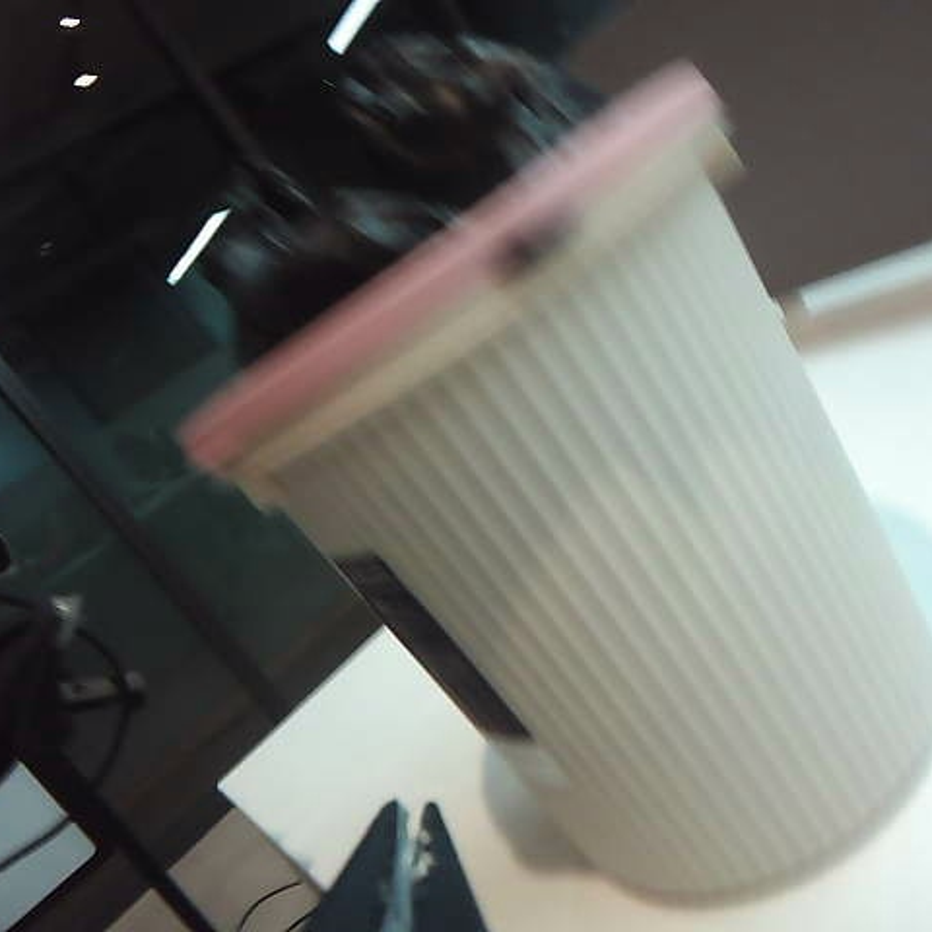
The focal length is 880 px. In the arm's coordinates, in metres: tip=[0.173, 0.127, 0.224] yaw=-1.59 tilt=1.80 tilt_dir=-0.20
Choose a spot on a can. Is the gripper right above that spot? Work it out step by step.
Can: at (632, 585)
Going straight down, the gripper lands: below the picture
Error right in the picture ≈ 0.012 m
Error up in the picture ≈ 0.203 m
Picture right, in the arm's axes = (cos(yaw), sin(yaw)) = (cos(-1.59), sin(-1.59)) = (-0.019, -1.000)
Picture up, in the arm's axes = (-sin(yaw), cos(yaw)) = (1.000, -0.019)
Move = error right * picture right + error up * picture up = 0.012 * (-0.019, -1.000) + 0.203 * (1.000, -0.019) = (0.203, -0.016) m
New position = tip + move = (0.173, 0.127) + (0.203, -0.016) = (0.376, 0.111) m
Length of the move = sqrt(0.203^2 + (-0.016)^2) = 0.204 m
Lined up (within 0.02 m)? 0.204 >= 0.02, so no
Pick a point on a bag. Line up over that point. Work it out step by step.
Bag: at (420, 107)
Going straight down, the gripper lands: below the picture
Error right in the picture ≈ 0.046 m
Error up in the picture ≈ 0.275 m
Picture right, in the arm's axes = (cos(yaw), sin(yaw)) = (cos(-1.59), sin(-1.59)) = (-0.019, -1.000)
Picture up, in the arm's axes = (-sin(yaw), cos(yaw)) = (1.000, -0.019)
Move = error right * picture right + error up * picture up = 0.046 * (-0.019, -1.000) + 0.275 * (1.000, -0.019) = (0.274, -0.051) m
New position = tip + move = (0.173, 0.127) + (0.274, -0.051) = (0.447, 0.076) m
Length of the move = sqrt(0.274^2 + (-0.051)^2) = 0.279 m
Lined up before moving (within 0.02 m)? 0.279 >= 0.02, so no
